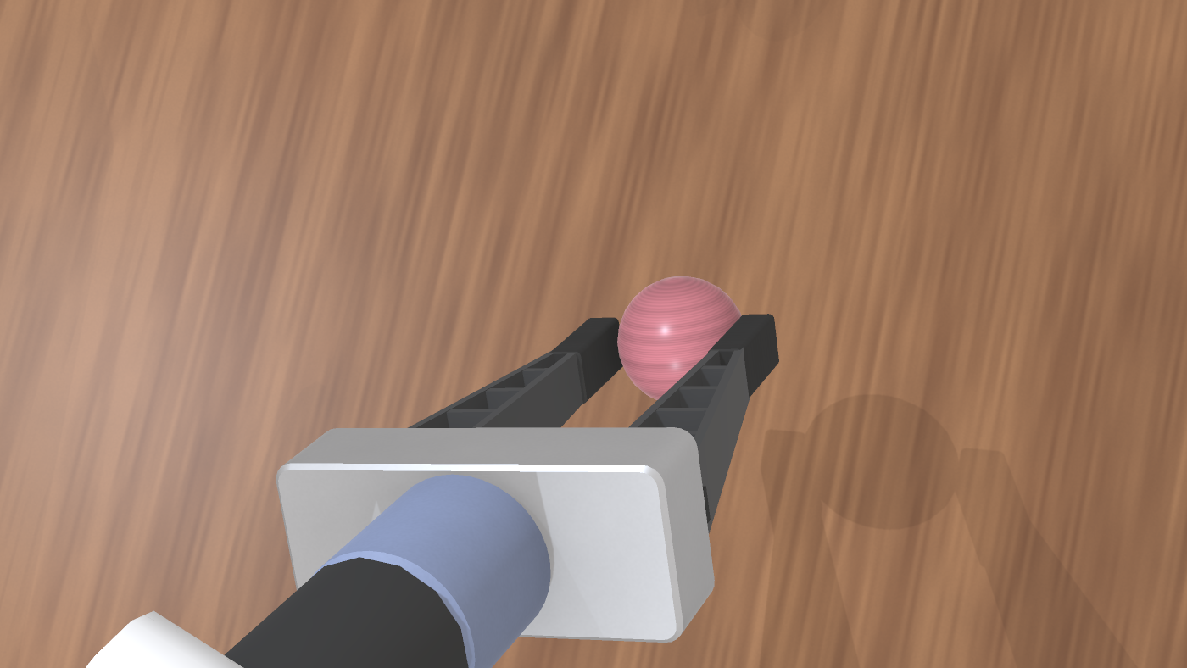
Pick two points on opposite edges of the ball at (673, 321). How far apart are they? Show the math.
Physical size ≈ 3.5 cm
Opposite edges: (624, 371), (711, 284)
Apparent size = √((711 − 624)² + (371 − 284)²) = 123 px
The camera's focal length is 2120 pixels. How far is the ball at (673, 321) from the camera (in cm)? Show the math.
Distance = focal length × physical size / apparent size = 2120 × 3.5 / 123 = 60.3 cm
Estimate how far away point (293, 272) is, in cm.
73.4
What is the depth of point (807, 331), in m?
0.729
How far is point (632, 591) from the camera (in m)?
0.468
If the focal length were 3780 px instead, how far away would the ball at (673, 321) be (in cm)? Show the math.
Distance = focal length × physical size / apparent size = 3780 × 3.5 / 123 = 107.6 cm
